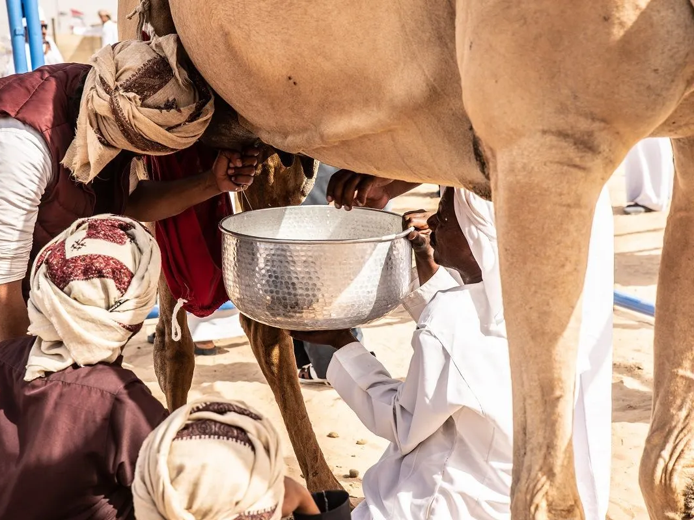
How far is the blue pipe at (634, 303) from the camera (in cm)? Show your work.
Edge pixels: (613, 297), (654, 310)
Physical size ≈ 21.4 cm
Size in the image = √((654 − 613)² + (310 − 297)²) = 43 px
Focal length ≈ 840 px
Depth = focal length × physical size / size in the image = 840 × 21.4 / 43 = 418.0 cm
